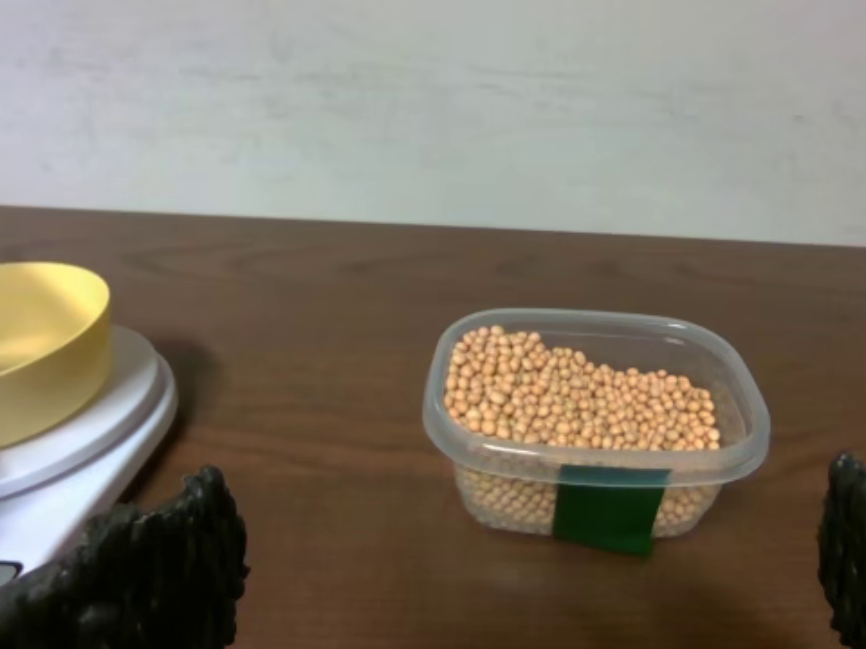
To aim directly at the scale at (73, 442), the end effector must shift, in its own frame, down.
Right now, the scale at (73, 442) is 11.0in from the gripper tips.
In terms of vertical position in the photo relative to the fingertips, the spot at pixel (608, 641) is further down.
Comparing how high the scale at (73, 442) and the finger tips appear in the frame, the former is higher.
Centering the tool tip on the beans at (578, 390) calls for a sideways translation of 1.2in to the right.
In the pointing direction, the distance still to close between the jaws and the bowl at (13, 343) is 8.5in.
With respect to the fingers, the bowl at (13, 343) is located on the left.
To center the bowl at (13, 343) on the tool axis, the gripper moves 11.2in to the left and 2.9in down.
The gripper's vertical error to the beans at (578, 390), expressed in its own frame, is 3.5in down.
